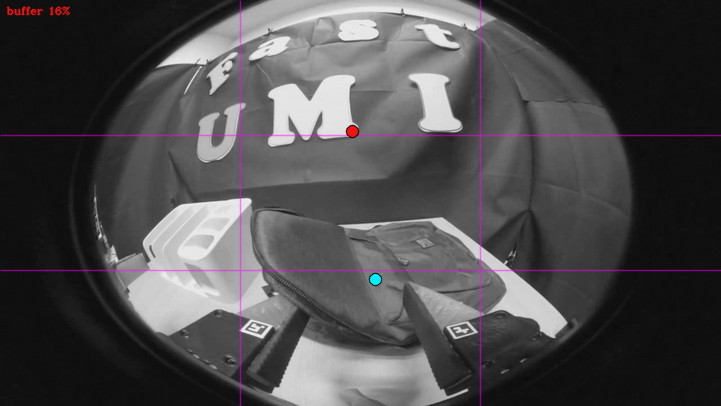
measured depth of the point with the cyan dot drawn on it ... 22 cm
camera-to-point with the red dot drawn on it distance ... 58 cm
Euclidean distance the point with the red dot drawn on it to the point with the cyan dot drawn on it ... 54 cm
